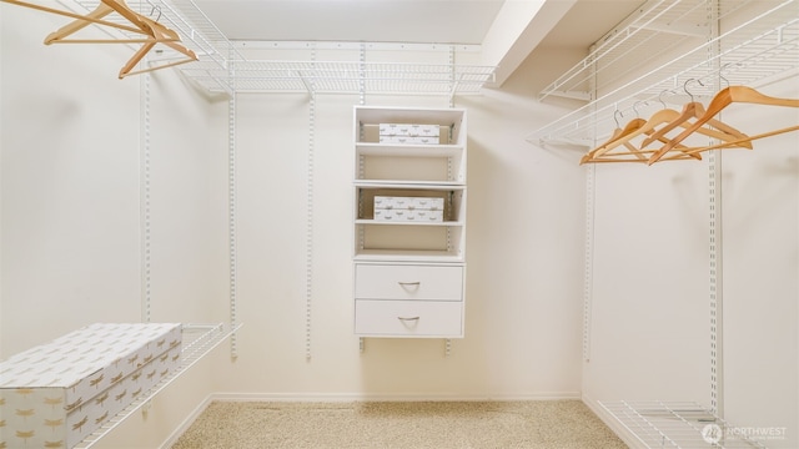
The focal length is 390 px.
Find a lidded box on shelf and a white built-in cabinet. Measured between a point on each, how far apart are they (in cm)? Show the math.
Lidded box on shelf: pixel (408, 208), depth ~ 216.5 cm
White built-in cabinet: pixel (408, 221), depth ~ 214.9 cm
Difference across the image ~ 7.0 cm
Depth difference = 216.5 - 214.9 = 1.6 cm
Distance = sqrt(difference across the image**2 + depth difference**2) = sqrt(7.0**2 + 1.6**2) = 7.2 cm
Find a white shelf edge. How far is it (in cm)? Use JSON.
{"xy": [411, 185], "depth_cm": 209.5}
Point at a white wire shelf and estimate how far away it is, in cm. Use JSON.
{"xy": [341, 77], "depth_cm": 230.5}
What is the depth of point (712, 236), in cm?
163.0
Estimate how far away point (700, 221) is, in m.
1.676
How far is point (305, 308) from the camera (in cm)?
242.0
